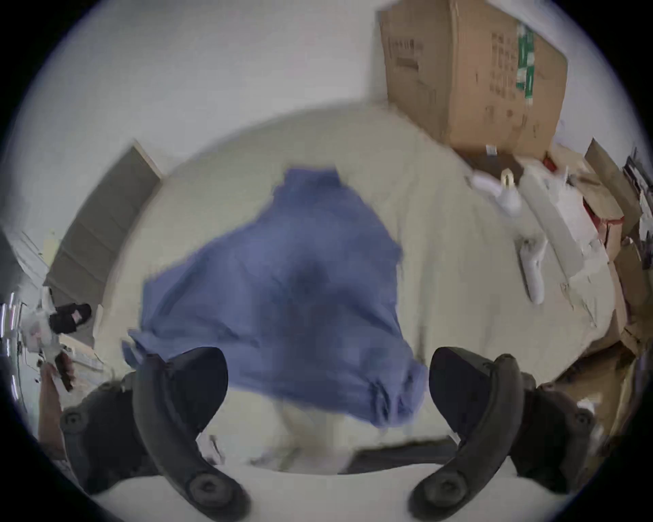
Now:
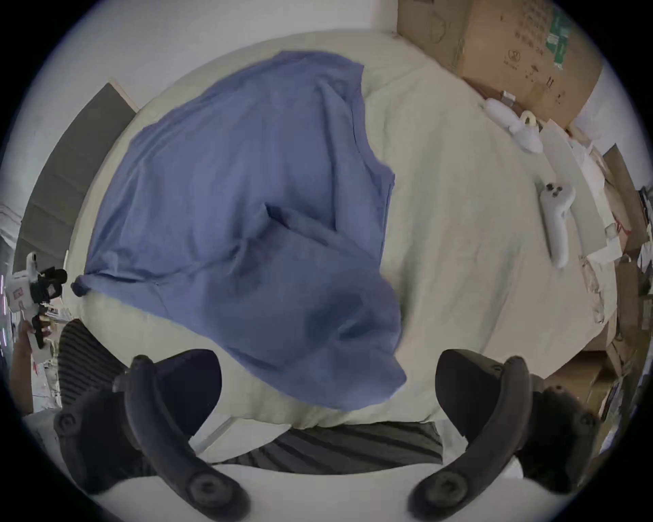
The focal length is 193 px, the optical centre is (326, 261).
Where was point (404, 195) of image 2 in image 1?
[417, 288]
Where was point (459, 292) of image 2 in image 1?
[457, 343]
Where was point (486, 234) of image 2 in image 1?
[474, 301]
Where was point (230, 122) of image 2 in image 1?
[282, 228]
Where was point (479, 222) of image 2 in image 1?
[468, 294]
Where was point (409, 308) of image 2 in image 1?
[427, 358]
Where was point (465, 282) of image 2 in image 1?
[460, 336]
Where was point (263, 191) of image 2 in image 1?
[327, 294]
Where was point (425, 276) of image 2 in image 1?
[435, 338]
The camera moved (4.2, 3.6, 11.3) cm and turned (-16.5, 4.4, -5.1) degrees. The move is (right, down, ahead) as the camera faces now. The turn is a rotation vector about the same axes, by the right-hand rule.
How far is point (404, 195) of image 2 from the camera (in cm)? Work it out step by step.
In image 1: (417, 288)
Lens distortion: too large to triangulate
Depth ≈ 16.6 cm
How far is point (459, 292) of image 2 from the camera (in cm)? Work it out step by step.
In image 1: (457, 343)
Lens distortion: too large to triangulate
Depth ≈ 14.2 cm
